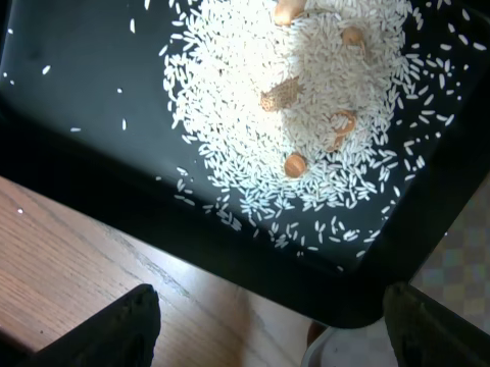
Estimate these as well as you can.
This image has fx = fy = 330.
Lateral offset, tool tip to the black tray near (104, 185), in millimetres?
Left by 98 mm.
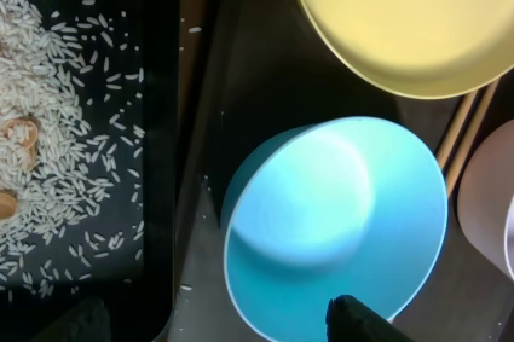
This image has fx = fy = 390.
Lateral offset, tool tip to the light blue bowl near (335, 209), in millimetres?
Right by 72 mm.
